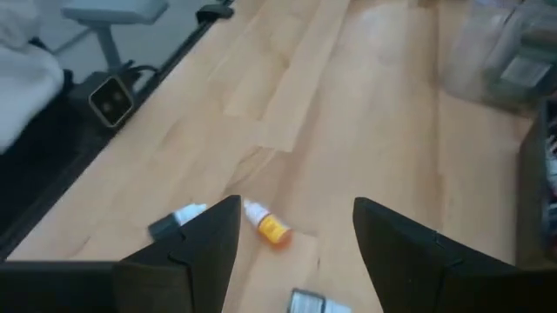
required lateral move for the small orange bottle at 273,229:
Left
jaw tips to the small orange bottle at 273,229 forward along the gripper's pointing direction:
90 mm
